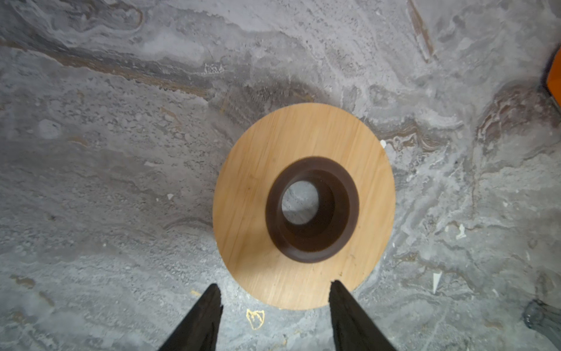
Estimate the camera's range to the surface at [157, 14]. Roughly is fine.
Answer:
0.12 metres
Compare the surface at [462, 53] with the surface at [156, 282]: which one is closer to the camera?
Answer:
The surface at [156, 282]
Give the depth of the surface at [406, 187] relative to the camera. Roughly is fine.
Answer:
0.17 metres
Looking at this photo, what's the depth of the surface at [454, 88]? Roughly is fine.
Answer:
0.17 metres
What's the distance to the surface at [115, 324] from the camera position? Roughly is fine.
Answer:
0.12 metres
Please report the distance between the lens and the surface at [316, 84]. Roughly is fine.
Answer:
0.14 metres
